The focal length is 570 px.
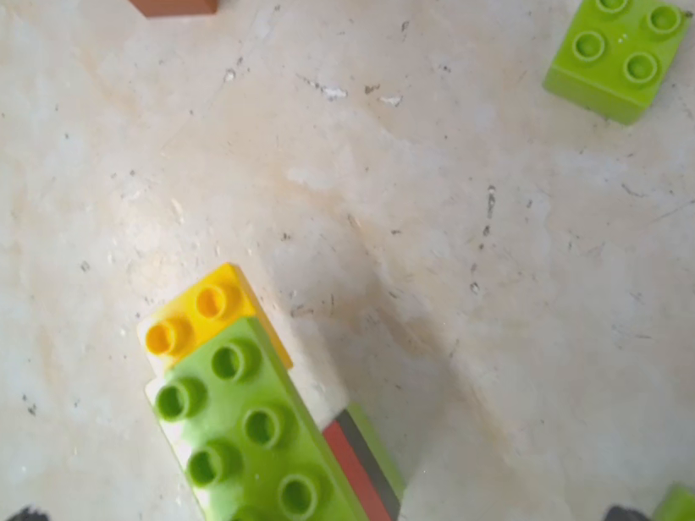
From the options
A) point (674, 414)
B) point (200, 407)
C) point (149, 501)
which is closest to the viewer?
point (200, 407)

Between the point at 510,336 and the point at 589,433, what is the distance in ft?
0.117

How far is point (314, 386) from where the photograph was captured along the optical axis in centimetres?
20.4

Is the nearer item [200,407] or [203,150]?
[200,407]

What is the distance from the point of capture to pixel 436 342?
0.648 feet

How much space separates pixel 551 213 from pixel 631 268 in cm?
2.9

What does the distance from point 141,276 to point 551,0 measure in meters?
0.179

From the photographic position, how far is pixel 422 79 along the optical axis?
0.204 m

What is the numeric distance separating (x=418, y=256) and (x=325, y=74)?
7.3 centimetres

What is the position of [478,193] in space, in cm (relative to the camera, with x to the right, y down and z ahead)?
(4.5, -2.3, 19.8)

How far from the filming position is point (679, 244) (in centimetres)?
18.6

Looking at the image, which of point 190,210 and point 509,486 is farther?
point 190,210

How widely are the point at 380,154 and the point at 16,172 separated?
0.154 meters

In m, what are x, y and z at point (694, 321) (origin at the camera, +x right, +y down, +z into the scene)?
(0.108, 0.017, 0.184)

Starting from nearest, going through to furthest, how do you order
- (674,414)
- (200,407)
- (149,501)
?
(200,407)
(674,414)
(149,501)

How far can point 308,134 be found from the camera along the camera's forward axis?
21.0cm

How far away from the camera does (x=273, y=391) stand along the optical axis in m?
0.140

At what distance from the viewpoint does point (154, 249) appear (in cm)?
21.9

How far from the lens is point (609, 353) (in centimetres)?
18.8

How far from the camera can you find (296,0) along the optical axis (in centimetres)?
21.5

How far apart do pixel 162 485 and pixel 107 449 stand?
0.025 meters

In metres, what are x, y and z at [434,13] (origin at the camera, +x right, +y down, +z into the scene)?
(0.032, -0.086, 0.205)

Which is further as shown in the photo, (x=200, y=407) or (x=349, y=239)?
(x=349, y=239)
